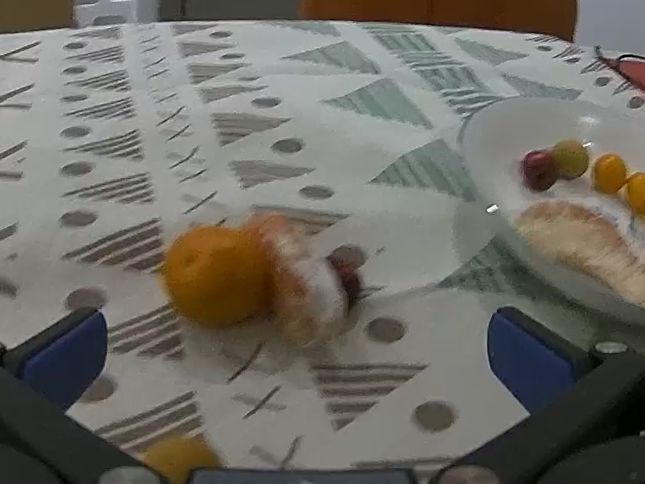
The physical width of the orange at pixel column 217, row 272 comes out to 4.2 centimetres.
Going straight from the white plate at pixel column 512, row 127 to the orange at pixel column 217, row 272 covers 21.6 centimetres.
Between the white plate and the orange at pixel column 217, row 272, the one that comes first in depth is the orange.
